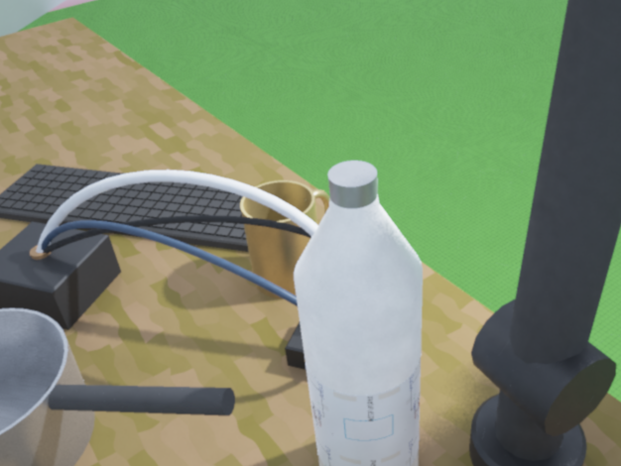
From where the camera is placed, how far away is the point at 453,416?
617 millimetres

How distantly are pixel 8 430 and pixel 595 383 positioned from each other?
1.521ft

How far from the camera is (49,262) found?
30.15 inches

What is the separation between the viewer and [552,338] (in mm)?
449

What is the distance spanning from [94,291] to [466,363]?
444 mm

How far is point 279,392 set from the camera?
661 millimetres

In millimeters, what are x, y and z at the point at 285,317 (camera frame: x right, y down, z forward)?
(-29, 97, 746)

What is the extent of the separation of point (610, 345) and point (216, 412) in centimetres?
150.9

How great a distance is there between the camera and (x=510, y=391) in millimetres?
489

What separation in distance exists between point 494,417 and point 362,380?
189mm

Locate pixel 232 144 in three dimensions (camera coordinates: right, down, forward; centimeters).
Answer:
(-12.8, -14.7, 108.2)

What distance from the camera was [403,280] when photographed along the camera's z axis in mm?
416

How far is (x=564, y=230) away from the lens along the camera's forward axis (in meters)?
0.40

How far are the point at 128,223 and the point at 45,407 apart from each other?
220 mm

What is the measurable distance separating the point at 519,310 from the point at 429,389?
21.2cm

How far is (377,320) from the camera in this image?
41.4 centimetres

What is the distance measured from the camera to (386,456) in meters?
0.50

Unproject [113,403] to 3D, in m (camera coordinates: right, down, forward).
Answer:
(-0.161, 0.140, 0.539)
